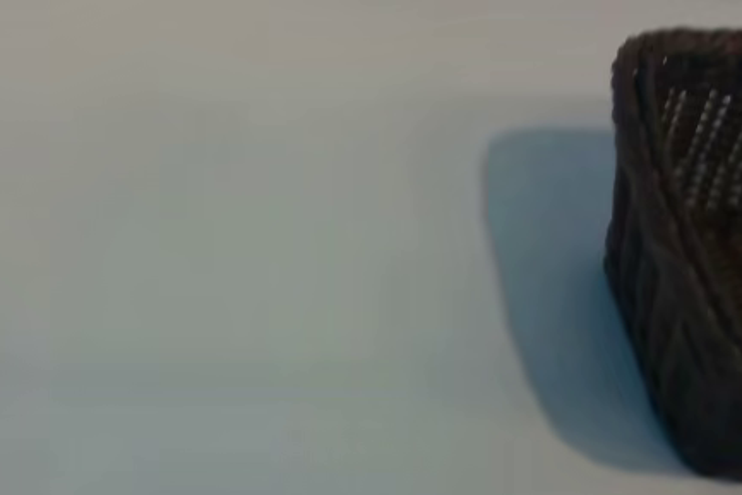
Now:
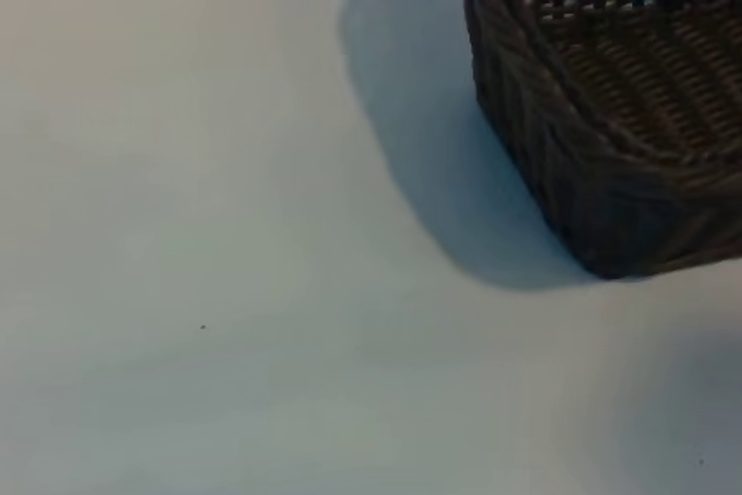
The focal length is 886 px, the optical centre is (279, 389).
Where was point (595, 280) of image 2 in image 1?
[689, 472]
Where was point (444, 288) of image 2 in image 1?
[536, 445]
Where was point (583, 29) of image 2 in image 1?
[721, 221]
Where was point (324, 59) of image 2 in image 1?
[459, 189]
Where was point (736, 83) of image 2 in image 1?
out of view
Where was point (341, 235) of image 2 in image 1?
[444, 368]
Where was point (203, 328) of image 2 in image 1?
[291, 431]
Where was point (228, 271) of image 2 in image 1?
[327, 379]
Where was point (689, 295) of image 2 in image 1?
out of view
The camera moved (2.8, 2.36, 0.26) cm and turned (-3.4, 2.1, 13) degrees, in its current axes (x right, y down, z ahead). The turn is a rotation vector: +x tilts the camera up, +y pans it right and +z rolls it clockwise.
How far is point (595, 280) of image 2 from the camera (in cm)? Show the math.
Match in image 1: (689, 472)
Lens distortion: small
Corrected for the turn = (689, 472) rotated by (3.4, -2.1, -13) degrees = (652, 330)
Shift in x = 652 − 595 = 57 px
Pixels from centre = 652 − 279 = 373 px
Depth = (focal length × move right − pixels from centre × move ahead) ÷ shift = (886 × 2.8 − 373 × 0.26) ÷ 57 = (2480.8 − 96.98) ÷ 57 = 2383.82 ÷ 57 = 41.8 cm
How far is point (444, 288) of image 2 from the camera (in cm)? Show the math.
Match in image 1: (536, 445)
Lens distortion: small
Corrected for the turn = (536, 445) rotated by (3.4, -2.1, -13) degrees = (501, 338)
Shift in x = 501 − 444 = 57 px
Pixels from centre = 501 − 279 = 222 px
Depth = (focal length × move right − pixels from centre × move ahead) ÷ shift = (886 × 2.8 − 222 × 0.26) ÷ 57 = (2480.8 − 57.72) ÷ 57 = 2423.08 ÷ 57 = 42.5 cm
